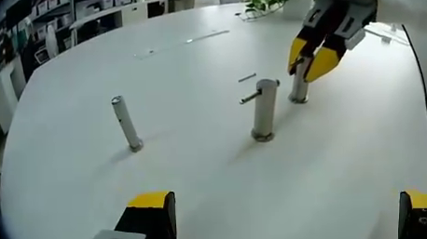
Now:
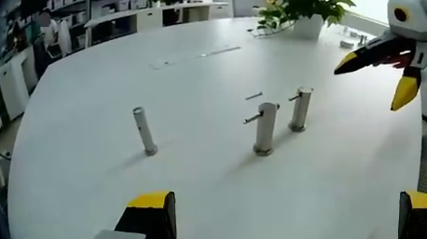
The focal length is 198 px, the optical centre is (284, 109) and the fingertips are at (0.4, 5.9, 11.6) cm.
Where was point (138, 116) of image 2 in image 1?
[117, 106]
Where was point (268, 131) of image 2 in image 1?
[267, 112]
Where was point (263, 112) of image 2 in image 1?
[261, 89]
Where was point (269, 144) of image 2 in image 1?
[270, 128]
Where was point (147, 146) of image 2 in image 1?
[131, 141]
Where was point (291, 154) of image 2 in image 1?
[294, 137]
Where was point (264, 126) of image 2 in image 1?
[263, 107]
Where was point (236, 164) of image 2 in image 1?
[233, 152]
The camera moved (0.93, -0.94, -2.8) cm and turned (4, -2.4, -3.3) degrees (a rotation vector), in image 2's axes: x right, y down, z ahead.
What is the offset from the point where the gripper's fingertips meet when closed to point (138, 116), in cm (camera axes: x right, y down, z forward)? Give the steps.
In image 1: (117, 106)
Lens distortion: too large to triangulate
Depth by eye ~ 17.2 cm
Right of the camera ~ -15.8 cm
Down from the camera ~ 0.8 cm
From the fingertips = (right, down, depth) - fingertips = (-15.8, 0.8, 17.2) - (0.4, 5.9, 11.6) = (-16.2, -5.1, 5.6) cm
Between the fingers? no
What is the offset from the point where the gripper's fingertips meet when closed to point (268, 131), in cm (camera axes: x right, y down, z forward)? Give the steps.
In image 1: (267, 112)
Lens distortion: small
Corrected for the turn = (267, 112) rotated by (-4, 2.4, 3.3) degrees = (275, 125)
Disparity in x = 275 - 268 = 7 px, too small to triangulate
Depth by eye ~ 22.5 cm
Right of the camera = (x - centre x) * depth / focal length = (268 - 284) * 22.5 / 198 = -1.8 cm
Down from the camera = (y - centre y) * depth / focal length = (131 - 109) * 22.5 / 198 = 2.5 cm
From the fingertips = (right, down, depth) - fingertips = (-1.8, 2.5, 22.5) - (0.4, 5.9, 11.6) = (-2.2, -3.4, 10.9) cm
Between the fingers? no
